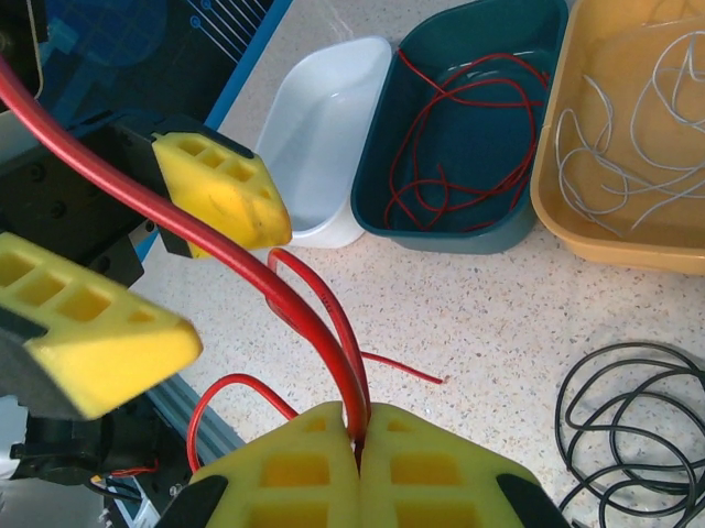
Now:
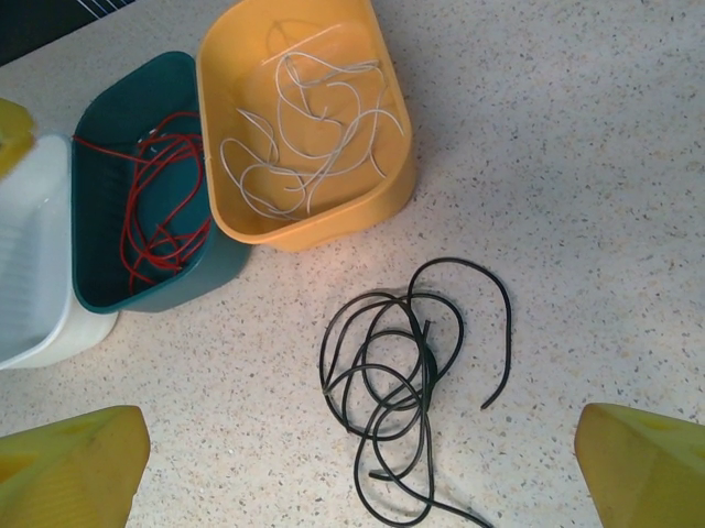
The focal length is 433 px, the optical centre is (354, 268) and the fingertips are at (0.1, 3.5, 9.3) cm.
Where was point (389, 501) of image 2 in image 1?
out of view
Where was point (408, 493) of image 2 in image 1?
out of view
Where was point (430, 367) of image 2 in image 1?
out of view
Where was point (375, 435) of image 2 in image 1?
[600, 492]
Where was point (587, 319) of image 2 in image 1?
out of view
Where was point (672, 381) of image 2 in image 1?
out of view
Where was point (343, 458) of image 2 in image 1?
[547, 488]
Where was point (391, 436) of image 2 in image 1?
[619, 505]
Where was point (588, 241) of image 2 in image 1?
out of view
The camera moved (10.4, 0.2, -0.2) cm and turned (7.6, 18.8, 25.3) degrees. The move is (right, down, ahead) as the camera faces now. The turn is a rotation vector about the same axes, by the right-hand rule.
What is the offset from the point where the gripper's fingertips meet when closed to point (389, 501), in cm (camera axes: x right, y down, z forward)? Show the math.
In image 1: out of view, so can't triangulate
Depth by eye ≈ 29.2 cm
Right of the camera ≈ 2.4 cm
Down from the camera ≈ 15.9 cm
From the fingertips = (right, down, depth) − fingertips = (2.4, 15.9, 29.2) − (0.1, 3.5, 9.3) = (2.3, 12.4, 19.9) cm
Is that point where the fingertips would close? no
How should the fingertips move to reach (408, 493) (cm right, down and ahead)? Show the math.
In image 1: out of view, so can't triangulate
Depth by eye ≈ 27.2 cm
Right of the camera ≈ 3.4 cm
Down from the camera ≈ 14.3 cm
From the fingertips = (right, down, depth) − fingertips = (3.4, 14.3, 27.2) − (0.1, 3.5, 9.3) = (3.3, 10.8, 17.9) cm
Is that point where the fingertips would close? no
